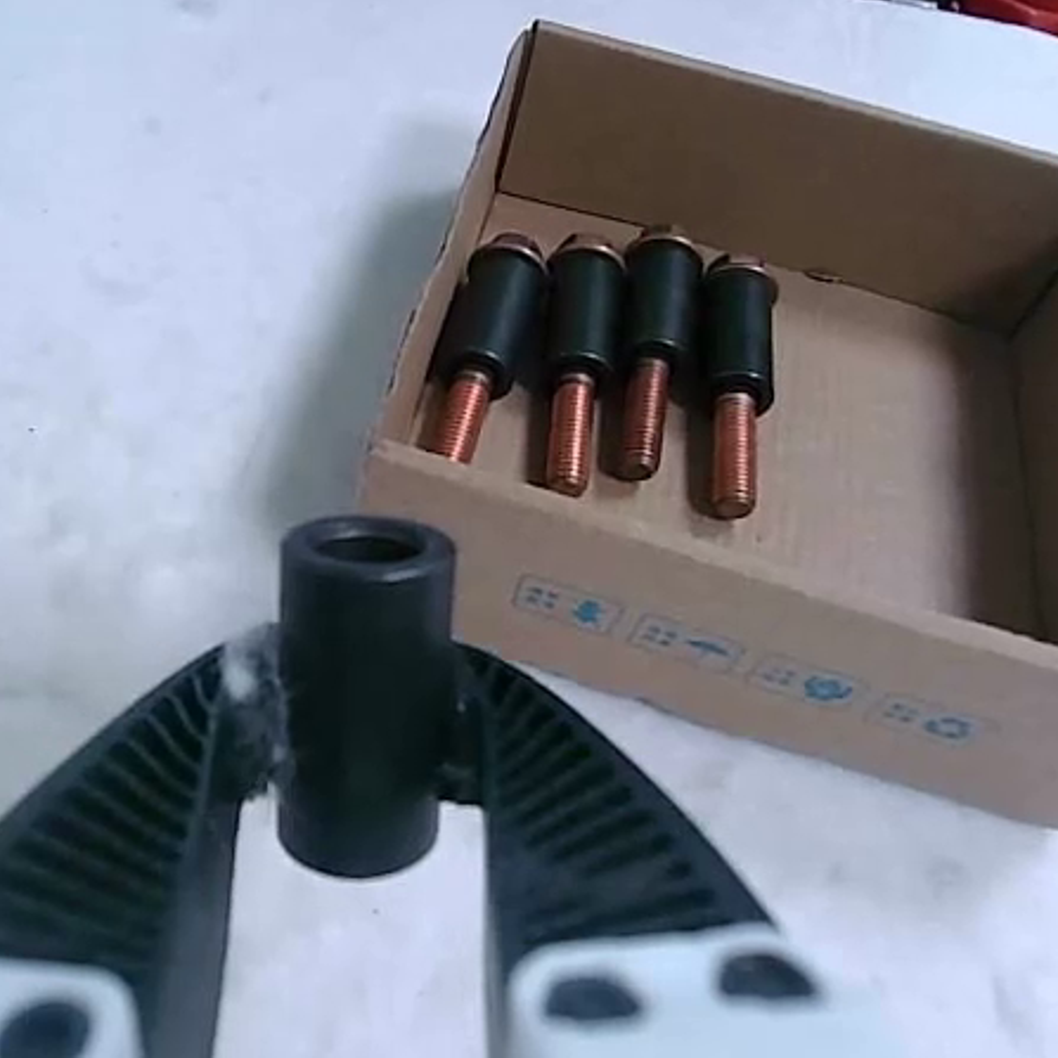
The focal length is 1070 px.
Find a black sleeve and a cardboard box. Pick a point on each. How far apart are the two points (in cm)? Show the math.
Black sleeve: pixel (368, 689), depth ≈ 11.8 cm
Cardboard box: pixel (957, 704), depth ≈ 17.6 cm
Difference across the image ≈ 9.5 cm
Depth difference = 17.6 − 11.8 = 5.8 cm
Straight-line distance = √(difference across the image² + depth difference²) = √(9.5² + 5.8²) = 11.1 cm
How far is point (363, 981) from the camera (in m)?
0.175
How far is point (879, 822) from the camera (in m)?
0.196
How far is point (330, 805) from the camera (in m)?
0.123
